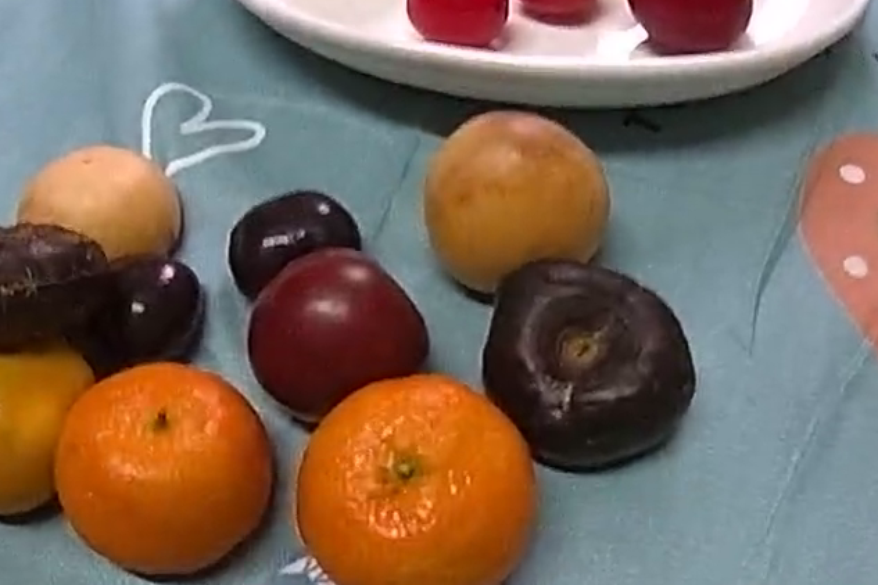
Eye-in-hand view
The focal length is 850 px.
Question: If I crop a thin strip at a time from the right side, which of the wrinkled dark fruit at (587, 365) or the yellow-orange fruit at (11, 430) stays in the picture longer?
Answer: the yellow-orange fruit

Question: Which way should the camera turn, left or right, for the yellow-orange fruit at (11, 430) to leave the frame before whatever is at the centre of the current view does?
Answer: right

